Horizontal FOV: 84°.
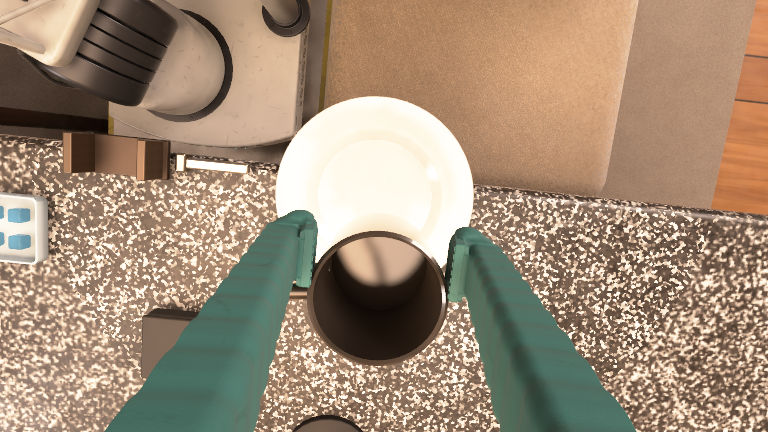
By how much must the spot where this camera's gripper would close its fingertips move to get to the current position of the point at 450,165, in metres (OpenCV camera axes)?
(0.088, -0.092, 0.257)

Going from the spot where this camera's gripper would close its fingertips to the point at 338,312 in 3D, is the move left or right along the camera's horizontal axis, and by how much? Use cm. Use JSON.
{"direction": "left", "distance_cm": 3.3}

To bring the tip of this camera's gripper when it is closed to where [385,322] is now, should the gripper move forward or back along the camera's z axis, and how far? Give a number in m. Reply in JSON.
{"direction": "forward", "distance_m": 0.041}

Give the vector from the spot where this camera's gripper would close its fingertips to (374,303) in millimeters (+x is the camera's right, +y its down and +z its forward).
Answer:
(-7, 48, 65)

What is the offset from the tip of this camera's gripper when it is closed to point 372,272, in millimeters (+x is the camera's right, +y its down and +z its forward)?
(-8, 21, 61)

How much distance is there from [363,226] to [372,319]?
0.094 m

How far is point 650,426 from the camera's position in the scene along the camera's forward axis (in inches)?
24.97

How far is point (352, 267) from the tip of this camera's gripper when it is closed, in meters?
0.067

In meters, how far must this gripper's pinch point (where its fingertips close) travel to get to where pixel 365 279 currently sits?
0.069

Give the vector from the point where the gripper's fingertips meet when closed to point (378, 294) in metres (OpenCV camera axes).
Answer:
(-0.003, 0.041, 0.064)

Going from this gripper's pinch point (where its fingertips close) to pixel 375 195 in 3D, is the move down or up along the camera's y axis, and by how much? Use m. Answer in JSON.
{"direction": "up", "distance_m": 0.054}

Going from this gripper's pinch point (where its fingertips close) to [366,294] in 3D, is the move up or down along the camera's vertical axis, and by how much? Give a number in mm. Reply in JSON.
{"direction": "down", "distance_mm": 41}

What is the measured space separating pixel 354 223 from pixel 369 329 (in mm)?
82

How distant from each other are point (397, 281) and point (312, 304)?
103 mm

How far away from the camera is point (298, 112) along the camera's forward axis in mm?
859

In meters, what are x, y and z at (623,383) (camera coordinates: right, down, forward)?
(0.348, 0.243, 0.624)

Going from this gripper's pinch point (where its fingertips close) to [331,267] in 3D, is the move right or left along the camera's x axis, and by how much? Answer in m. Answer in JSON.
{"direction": "left", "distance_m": 0.043}

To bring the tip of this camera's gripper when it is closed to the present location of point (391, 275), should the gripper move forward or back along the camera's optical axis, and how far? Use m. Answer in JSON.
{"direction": "forward", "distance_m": 0.061}

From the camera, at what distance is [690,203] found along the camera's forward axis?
52.78 inches

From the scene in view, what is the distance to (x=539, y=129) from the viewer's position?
2.673 ft
